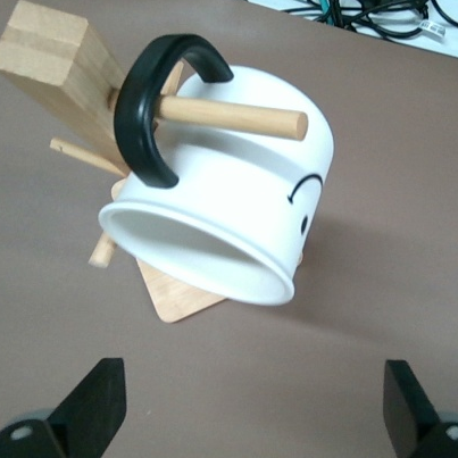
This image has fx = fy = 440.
The distance separating the cup at (x=227, y=206) from the fingertips is seven centimetres.
